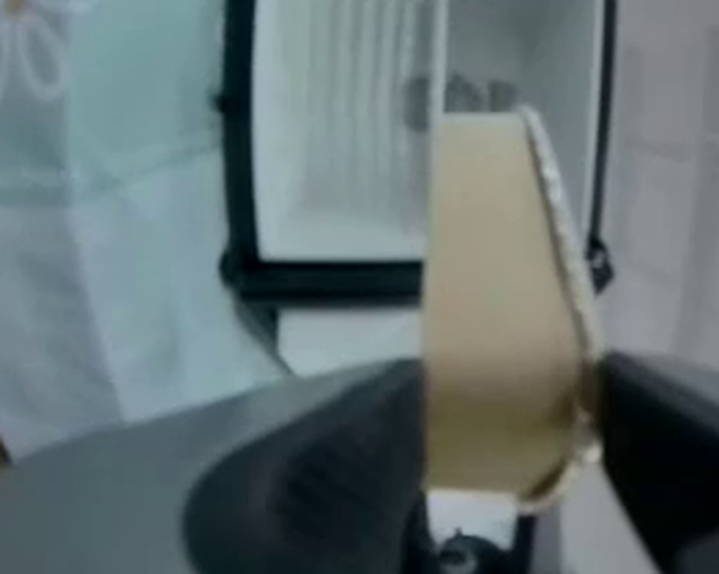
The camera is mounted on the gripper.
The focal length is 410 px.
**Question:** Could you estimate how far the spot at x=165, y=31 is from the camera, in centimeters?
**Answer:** about 33.0 centimeters

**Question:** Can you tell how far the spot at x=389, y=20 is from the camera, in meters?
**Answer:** about 0.560 meters

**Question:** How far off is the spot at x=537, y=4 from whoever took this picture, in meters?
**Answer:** about 0.474 meters

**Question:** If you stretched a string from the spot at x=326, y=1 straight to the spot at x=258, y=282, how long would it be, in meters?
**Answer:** about 0.430 meters

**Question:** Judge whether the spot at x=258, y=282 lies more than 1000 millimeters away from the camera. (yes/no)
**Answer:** no

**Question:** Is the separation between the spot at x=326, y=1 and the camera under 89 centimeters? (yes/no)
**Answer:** yes

